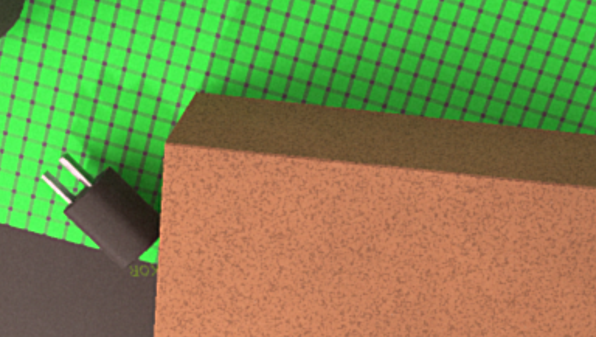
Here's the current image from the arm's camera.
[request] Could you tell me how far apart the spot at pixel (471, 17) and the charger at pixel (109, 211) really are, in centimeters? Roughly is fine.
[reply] Best guess: 19 cm.
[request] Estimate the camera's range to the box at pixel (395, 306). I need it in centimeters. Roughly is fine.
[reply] Close to 32 cm.
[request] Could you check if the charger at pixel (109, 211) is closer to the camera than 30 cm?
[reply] Nope.
